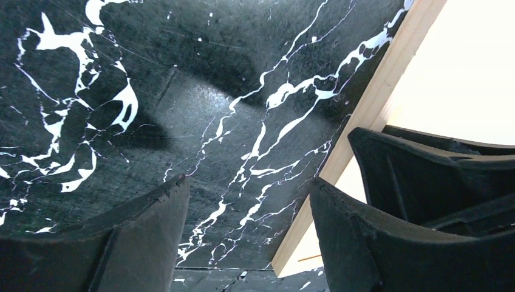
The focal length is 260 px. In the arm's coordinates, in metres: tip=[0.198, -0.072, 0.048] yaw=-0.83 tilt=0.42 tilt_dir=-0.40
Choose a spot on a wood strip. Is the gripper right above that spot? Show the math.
Wood strip: at (374, 107)
Going straight down, the gripper lands at: (229, 142)
Error right in the picture ≈ 0.104 m
Error up in the picture ≈ 0.010 m
Picture right, in the arm's axes = (cos(yaw), sin(yaw)) = (cos(-0.83), sin(-0.83)) = (0.675, -0.738)
Picture up, in the arm's axes = (-sin(yaw), cos(yaw)) = (0.738, 0.675)
Move = error right × picture right + error up × picture up = 0.104 × (0.675, -0.738) + 0.010 × (0.738, 0.675) = (0.078, -0.070) m
New position = tip + move = (0.198, -0.072) + (0.078, -0.070) = (0.276, -0.142) m
Distance to move = √(0.078² + (-0.070)²) = 0.105 m
Lined up (within 0.02 m)? 0.105 ≥ 0.02, so no
